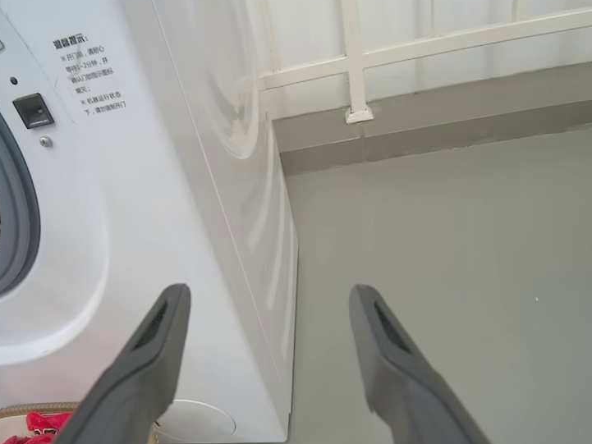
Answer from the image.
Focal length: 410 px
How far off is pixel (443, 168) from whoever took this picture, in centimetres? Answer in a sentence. Looking through the camera, pixel (443, 168) is about 97.6 centimetres away.
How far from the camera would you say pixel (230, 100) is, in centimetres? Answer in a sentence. Seen from the camera, pixel (230, 100) lies at a depth of 42.4 centimetres.
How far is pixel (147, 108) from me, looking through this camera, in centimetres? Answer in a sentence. In camera coordinates, pixel (147, 108) has a depth of 25.2 centimetres.
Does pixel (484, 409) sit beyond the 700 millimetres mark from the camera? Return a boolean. false
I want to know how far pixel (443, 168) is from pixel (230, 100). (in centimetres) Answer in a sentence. As the crow flies, pixel (443, 168) to pixel (230, 100) is 68.9 centimetres.
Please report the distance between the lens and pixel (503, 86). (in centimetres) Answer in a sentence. Pixel (503, 86) sits 111.3 centimetres from the camera.
